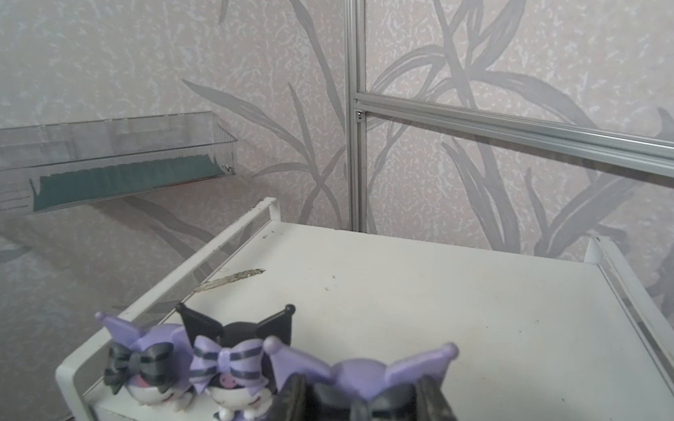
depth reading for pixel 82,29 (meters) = 0.473
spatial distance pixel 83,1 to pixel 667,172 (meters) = 0.725
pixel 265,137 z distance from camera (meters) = 0.673
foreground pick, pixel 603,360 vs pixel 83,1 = pixel 603,360
